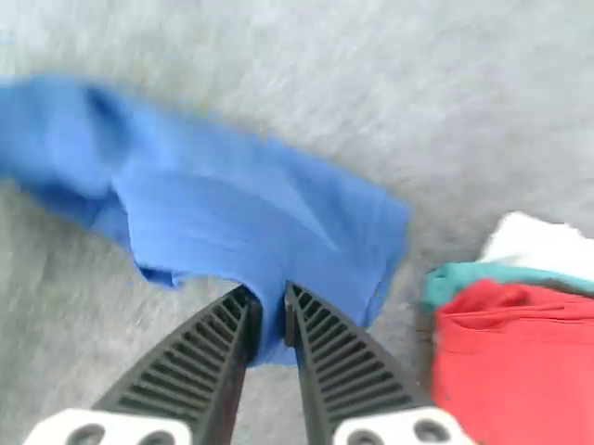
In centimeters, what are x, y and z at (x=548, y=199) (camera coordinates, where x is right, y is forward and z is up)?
(20.5, 33.9, 1.5)

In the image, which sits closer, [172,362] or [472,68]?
[172,362]

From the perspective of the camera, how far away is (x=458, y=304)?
26.8 centimetres

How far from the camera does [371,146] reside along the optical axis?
1.068ft

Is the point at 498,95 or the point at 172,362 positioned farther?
the point at 498,95

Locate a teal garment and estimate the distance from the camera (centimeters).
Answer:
(464, 275), 29.8 centimeters

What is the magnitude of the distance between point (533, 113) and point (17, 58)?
39.4 cm

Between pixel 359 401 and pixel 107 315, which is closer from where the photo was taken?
pixel 359 401

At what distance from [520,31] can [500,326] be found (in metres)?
0.247

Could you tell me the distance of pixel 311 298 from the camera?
12.6cm

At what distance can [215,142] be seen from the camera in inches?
10.02

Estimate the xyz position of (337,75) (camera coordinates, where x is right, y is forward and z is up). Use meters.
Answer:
(0.035, 0.326, 0.111)

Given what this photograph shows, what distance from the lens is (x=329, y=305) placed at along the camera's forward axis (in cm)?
11.9

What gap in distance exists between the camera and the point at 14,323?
288 millimetres

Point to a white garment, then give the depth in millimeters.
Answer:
(538,243), 326 millimeters

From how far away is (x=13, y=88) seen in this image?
22.1 centimetres

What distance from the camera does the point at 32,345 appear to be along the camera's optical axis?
28.9 cm

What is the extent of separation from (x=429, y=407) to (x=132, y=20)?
32.7cm

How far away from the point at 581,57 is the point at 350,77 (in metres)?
0.199
